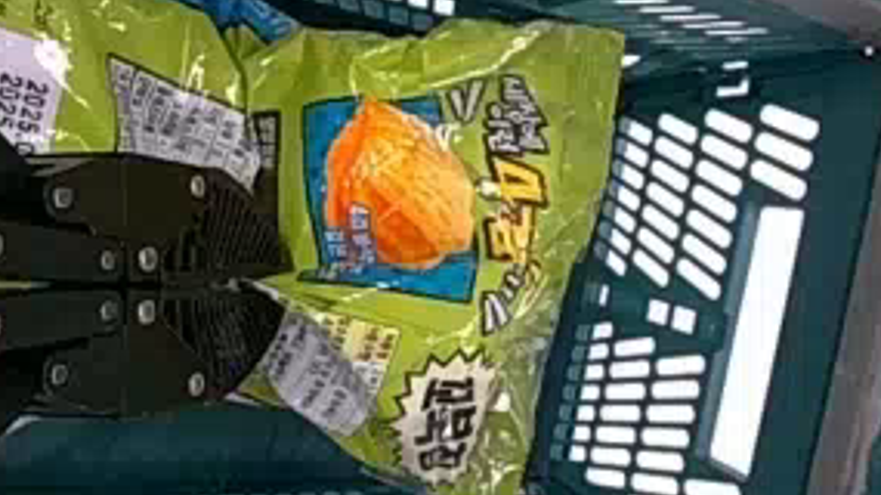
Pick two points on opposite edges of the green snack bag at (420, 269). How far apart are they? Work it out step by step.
Physical size ≈ 15.2 cm
Opposite edges: (413, 484), (428, 39)
Size in the image = √((428 - 413)² + (484 - 39)²) = 445 px
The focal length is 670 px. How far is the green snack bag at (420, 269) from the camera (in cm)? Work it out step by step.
Distance from the camera = focal length × physical size / size in the image = 670 × 15.2 / 445 = 22.9 cm
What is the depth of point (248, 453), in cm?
29.1
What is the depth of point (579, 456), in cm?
31.9
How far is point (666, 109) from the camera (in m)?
0.293
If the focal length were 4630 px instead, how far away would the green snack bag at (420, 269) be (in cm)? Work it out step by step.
Distance from the camera = focal length × physical size / size in the image = 4630 × 15.2 / 445 = 158.1 cm
